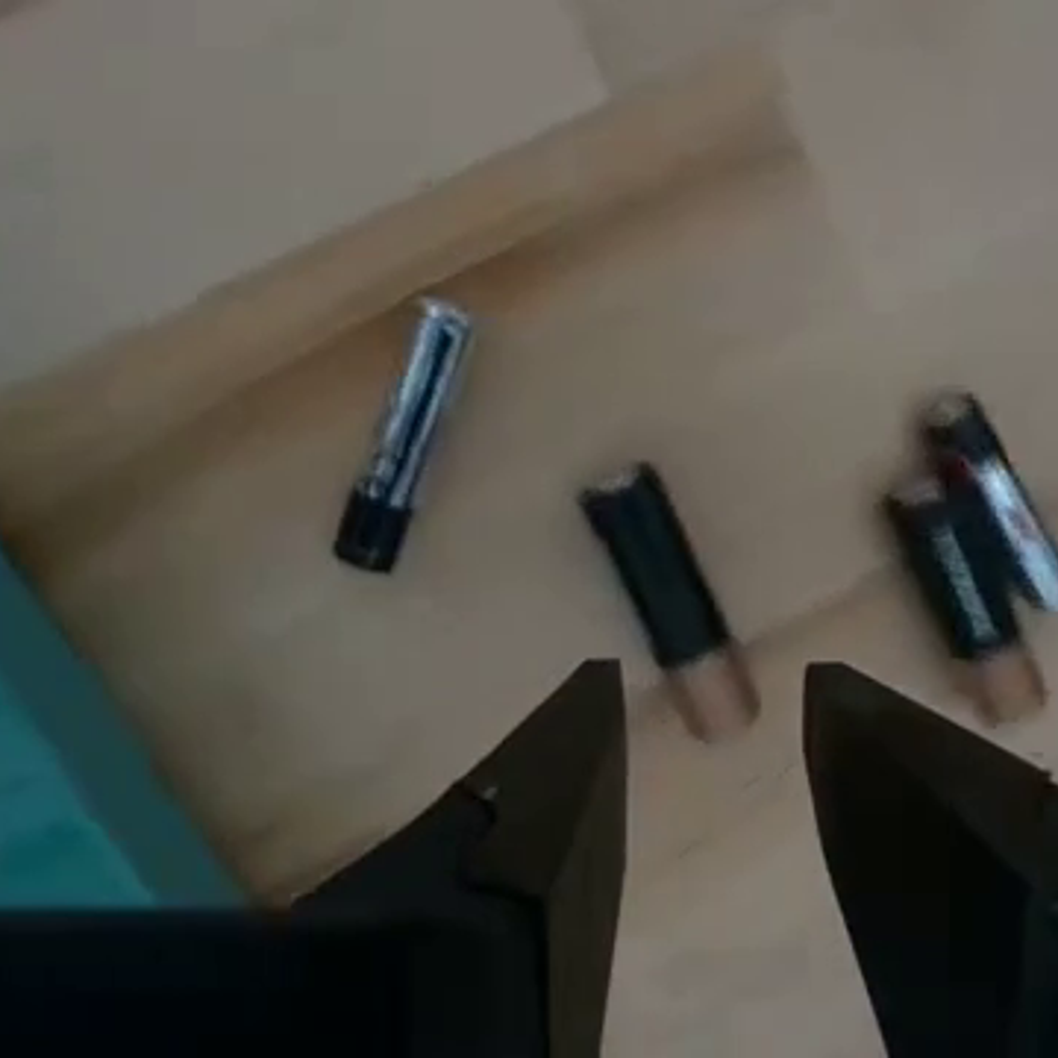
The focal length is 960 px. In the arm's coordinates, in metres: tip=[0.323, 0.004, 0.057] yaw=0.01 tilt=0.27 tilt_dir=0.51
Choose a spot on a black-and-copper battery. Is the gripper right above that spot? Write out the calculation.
Black-and-copper battery: at (630, 512)
Where the gripper would land: (616, 588)
Gap right in the picture ≈ 0.002 m
Gap up in the picture ≈ 0.013 m
Picture right, in the arm's axes = (cos(yaw), sin(yaw)) = (cos(0.01), sin(0.01)) = (1.000, 0.010)
Picture up, in the arm's axes = (-sin(yaw), cos(yaw)) = (-0.010, 1.000)
Move = gap right × picture right + gap up × picture up = 0.002 × (1.000, 0.010) + 0.013 × (-0.010, 1.000) = (0.002, 0.013) m
Target = tip + move = (0.323, 0.004) + (0.002, 0.013) = (0.325, 0.017) m
Length of the move = √(0.002² + 0.013²) = 0.013 m
Lined up (within 0.02 m)? 0.013 < 0.02, so yes
